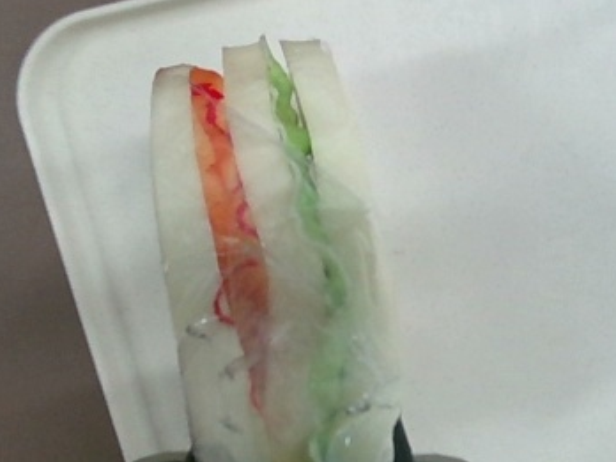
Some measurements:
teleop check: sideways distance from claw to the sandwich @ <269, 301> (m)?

left: 0.005 metres

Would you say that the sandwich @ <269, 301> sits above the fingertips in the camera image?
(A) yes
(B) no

(A)

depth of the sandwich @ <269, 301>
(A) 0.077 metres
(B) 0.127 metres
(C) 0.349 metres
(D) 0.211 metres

(B)

